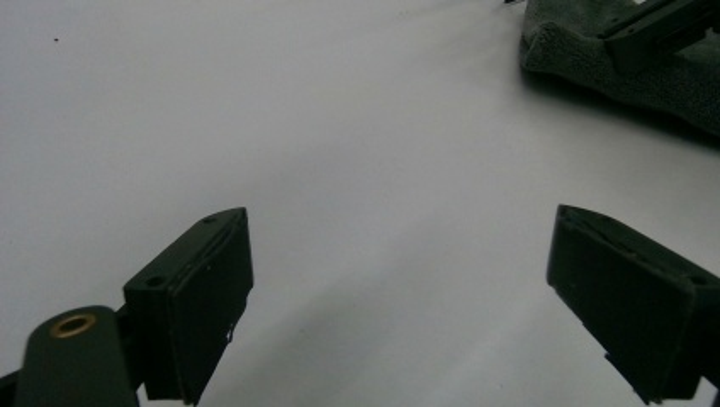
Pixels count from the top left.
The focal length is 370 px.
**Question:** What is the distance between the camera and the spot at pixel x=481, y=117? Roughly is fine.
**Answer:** Its depth is about 22 centimeters.

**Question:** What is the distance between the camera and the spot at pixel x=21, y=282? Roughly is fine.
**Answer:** Its depth is about 13 centimeters.

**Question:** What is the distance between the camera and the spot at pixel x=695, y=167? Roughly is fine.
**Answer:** Its depth is about 21 centimeters.

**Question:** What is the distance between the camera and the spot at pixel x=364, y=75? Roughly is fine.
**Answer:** Its depth is about 23 centimeters.

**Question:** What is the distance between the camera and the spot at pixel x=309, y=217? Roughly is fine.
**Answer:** Its depth is about 16 centimeters.

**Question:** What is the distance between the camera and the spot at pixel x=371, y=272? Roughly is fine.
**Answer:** Its depth is about 15 centimeters.

